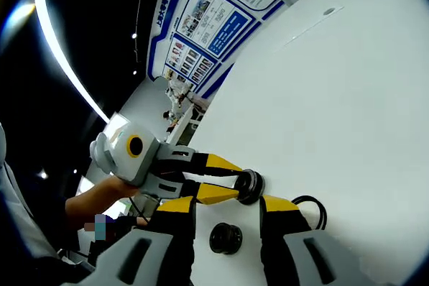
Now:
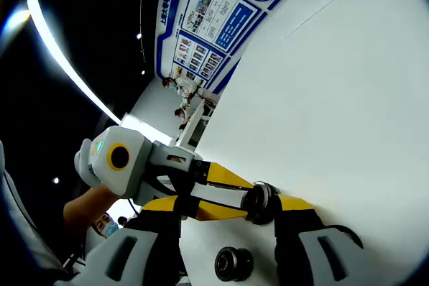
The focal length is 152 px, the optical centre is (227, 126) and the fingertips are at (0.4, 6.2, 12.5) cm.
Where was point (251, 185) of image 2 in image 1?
[241, 170]
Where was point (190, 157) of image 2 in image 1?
[191, 151]
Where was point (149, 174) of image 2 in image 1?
[155, 166]
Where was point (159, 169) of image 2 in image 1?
[165, 162]
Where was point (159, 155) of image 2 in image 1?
[165, 151]
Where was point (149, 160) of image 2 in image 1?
[156, 155]
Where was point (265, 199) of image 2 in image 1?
[251, 184]
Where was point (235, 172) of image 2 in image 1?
[229, 161]
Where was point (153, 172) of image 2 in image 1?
[158, 165]
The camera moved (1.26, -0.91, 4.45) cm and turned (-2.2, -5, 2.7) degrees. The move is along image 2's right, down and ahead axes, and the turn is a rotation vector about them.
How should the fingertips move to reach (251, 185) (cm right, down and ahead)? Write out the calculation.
In image 1: (241, 170)
Lens distortion: too large to triangulate
Estimated depth ≈ 13.5 cm
Right of the camera ≈ 2.3 cm
Down from the camera ≈ 5.7 cm
Offset = (right, down, depth) − fingertips = (2.3, 5.7, 13.5) − (0.4, 6.2, 12.5) = (1.9, -0.5, 1.0) cm
Between the fingers? maybe
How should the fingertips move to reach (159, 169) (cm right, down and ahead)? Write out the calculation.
In image 1: (165, 162)
Lens distortion: small
Without the rotation = (165, 162) rotated by (2.2, 5, -2.7) degrees = (182, 157)
Disparity in x = 182 − 159 = 23 px
Pixels from centre = 182 − 227 = -45 px
Depth = (focal length × move right − pixels from centre × move ahead) ÷ disparity = (152 × 1.26 − (-45) × 4.45) ÷ 23 = (191.52 − (-200.25)) ÷ 23 = 391.77 ÷ 23 = 17.0 cm
Right of the camera ≈ -8.4 cm
Down from the camera ≈ 5.4 cm
Offset = (right, down, depth) − fingertips = (-8.4, 5.4, 17.0) − (0.4, 6.2, 12.5) = (-8.8, -0.8, 4.5) cm
Between the fingers? no
